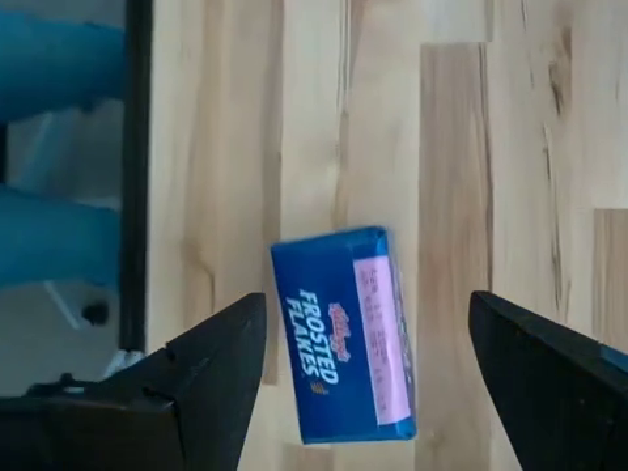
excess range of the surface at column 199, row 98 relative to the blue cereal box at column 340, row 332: 15 cm.
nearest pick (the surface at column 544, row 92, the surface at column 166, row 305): The surface at column 544, row 92.
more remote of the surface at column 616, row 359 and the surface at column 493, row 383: The surface at column 493, row 383.
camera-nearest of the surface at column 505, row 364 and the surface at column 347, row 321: The surface at column 505, row 364.
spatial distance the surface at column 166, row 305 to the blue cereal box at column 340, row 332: 19 cm.
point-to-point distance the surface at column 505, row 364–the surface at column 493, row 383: 1 cm.
